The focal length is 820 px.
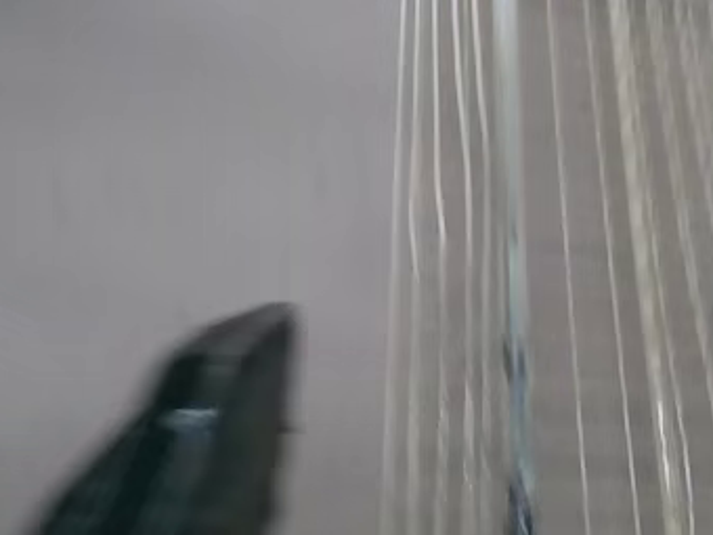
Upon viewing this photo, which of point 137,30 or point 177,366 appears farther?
point 137,30

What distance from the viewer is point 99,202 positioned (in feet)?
0.626

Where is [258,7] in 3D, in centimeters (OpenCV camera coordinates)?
(-2.6, -6.9, 22.0)

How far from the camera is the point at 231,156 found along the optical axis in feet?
0.662

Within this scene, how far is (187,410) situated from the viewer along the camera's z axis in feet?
0.244

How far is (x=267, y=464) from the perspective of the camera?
0.090 meters

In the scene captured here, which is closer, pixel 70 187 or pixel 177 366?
pixel 177 366

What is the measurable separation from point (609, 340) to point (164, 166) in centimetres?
11.6

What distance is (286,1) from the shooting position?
0.728 feet

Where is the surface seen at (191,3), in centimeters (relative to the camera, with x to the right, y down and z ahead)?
(-4.3, -6.9, 21.6)

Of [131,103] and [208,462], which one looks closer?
[208,462]

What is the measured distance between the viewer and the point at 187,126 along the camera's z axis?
7.97 inches

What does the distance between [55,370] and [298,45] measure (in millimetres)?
101

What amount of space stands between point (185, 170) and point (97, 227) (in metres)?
0.024

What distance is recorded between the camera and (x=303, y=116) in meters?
0.210

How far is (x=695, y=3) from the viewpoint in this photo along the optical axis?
256mm

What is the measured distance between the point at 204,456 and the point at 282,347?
0.029m

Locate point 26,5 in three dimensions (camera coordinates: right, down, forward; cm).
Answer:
(-8.0, -6.4, 20.5)

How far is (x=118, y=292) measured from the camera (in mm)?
184

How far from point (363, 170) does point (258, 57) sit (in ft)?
0.134

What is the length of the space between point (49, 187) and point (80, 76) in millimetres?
30
